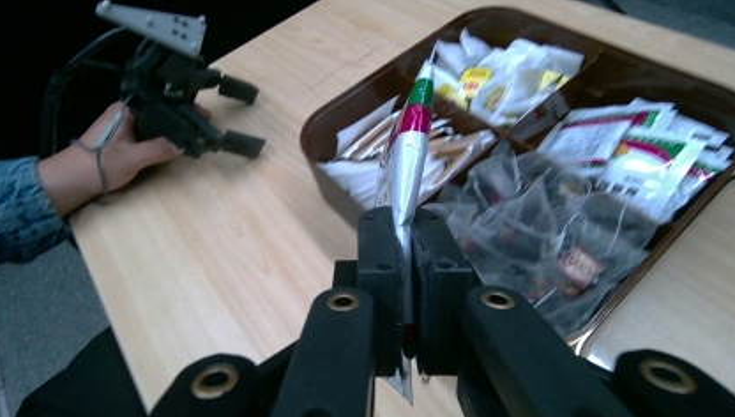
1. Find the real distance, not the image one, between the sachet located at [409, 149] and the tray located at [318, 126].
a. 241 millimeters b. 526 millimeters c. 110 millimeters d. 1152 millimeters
a
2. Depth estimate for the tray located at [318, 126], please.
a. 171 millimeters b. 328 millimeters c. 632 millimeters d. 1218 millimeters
b
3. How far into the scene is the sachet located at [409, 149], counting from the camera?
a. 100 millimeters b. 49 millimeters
a
